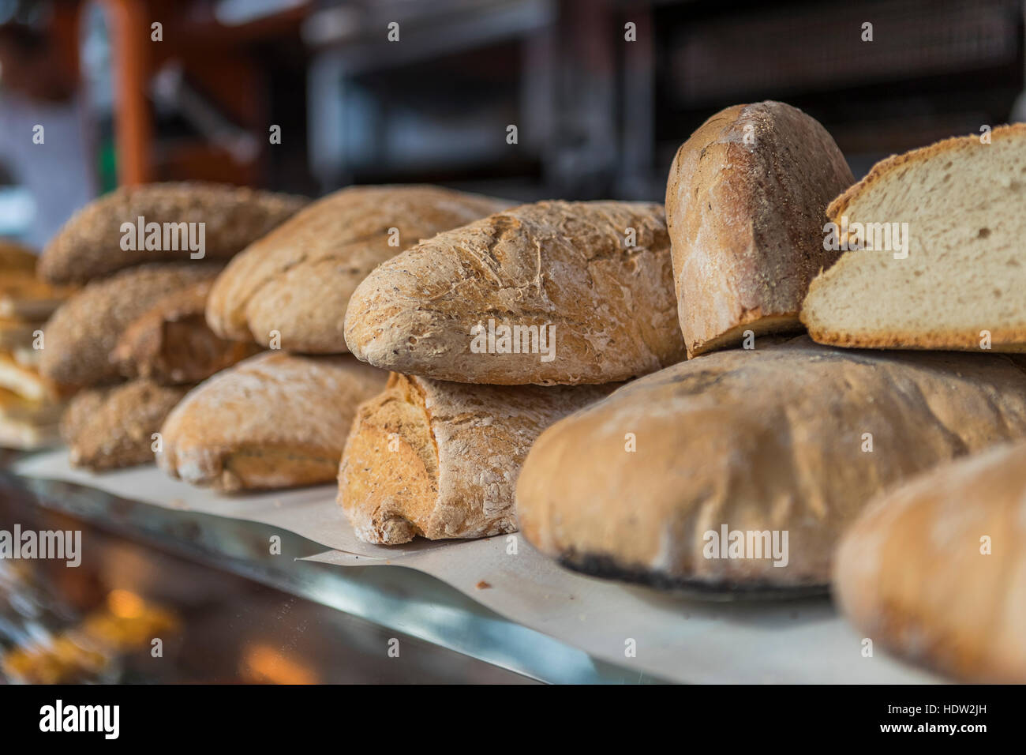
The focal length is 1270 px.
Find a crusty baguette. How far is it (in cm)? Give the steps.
Position in the image: (527, 291)
Edge pixels: (346, 318), (672, 282)
Apparent span = sqrt((672 - 346)**2 + (318 - 282)**2) = 328 px
True span ~ 22.0 cm
Depth = focal length * true span / apparent span = 1270 * 22.0 / 328 = 85.2 cm
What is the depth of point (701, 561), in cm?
66.9
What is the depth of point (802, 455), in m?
0.681
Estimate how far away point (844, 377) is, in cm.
72.2
